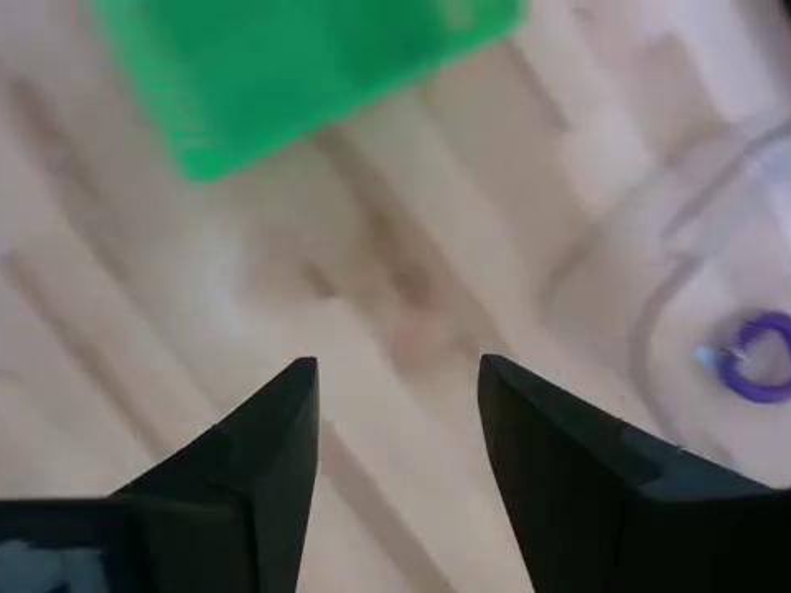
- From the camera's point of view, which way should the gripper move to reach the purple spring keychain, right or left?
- Right
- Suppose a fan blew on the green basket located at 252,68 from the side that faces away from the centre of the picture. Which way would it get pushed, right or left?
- Right
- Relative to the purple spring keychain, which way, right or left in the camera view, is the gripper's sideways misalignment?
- Left
